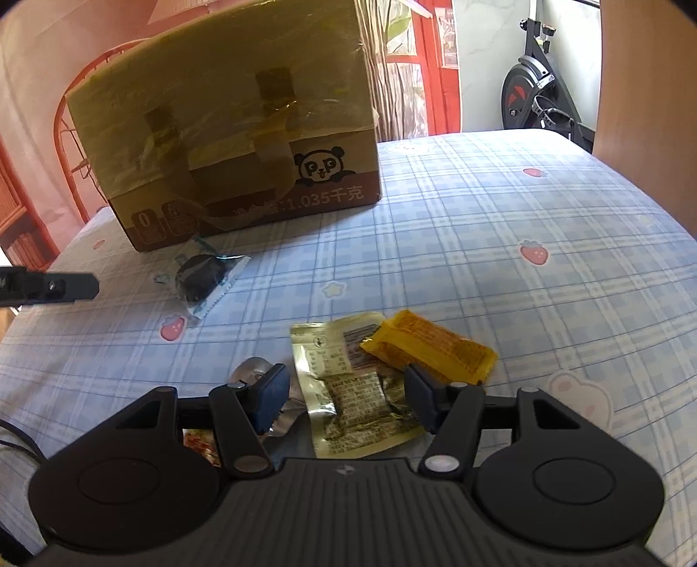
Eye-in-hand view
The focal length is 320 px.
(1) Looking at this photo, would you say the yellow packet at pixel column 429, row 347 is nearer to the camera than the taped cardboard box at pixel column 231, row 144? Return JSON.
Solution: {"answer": true}
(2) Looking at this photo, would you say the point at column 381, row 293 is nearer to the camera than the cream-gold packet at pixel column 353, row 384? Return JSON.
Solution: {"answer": false}
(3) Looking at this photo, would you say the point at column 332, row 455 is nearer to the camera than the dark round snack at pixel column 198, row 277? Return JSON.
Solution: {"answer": true}
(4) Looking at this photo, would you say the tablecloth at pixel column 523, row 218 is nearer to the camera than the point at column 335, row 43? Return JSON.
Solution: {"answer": false}
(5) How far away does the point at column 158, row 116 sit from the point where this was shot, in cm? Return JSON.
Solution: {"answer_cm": 23.2}
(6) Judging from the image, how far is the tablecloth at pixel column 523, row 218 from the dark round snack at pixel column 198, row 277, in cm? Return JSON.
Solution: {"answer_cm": 29.2}
